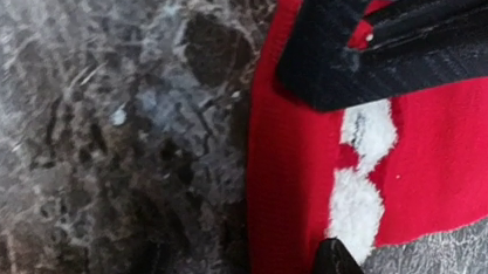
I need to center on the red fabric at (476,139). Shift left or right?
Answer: right
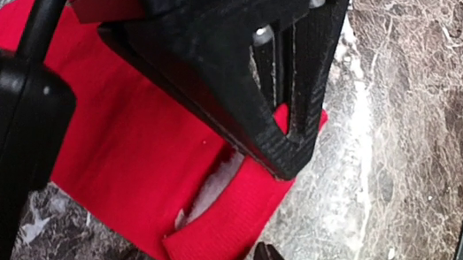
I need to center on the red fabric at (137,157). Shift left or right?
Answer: left
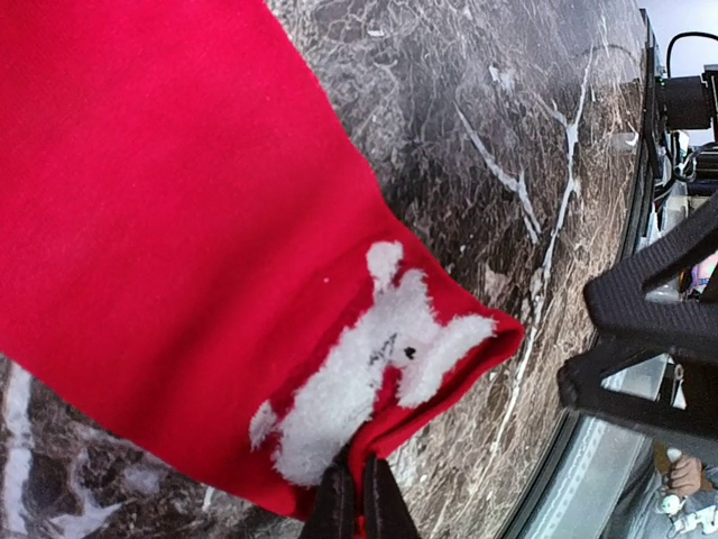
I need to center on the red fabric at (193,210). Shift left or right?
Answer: left
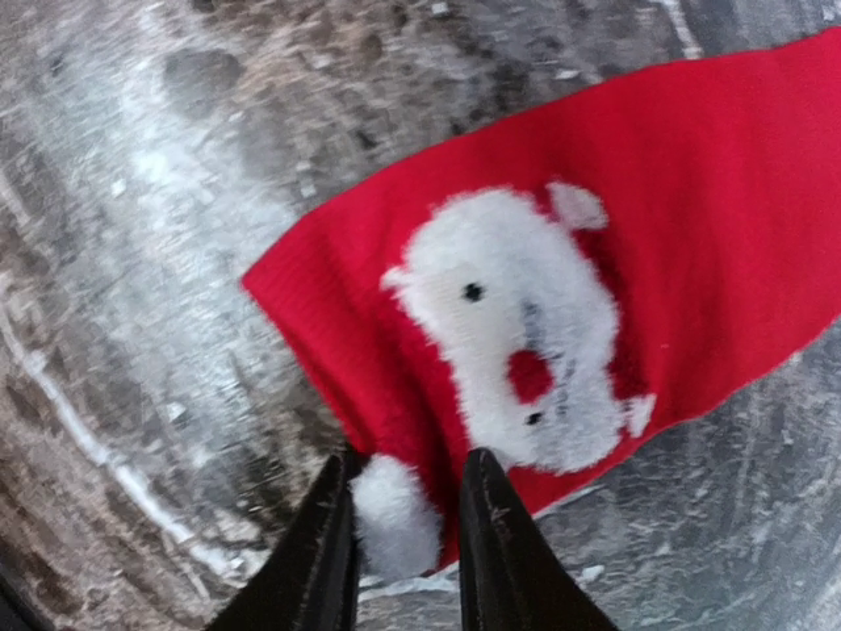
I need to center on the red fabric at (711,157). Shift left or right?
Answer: right
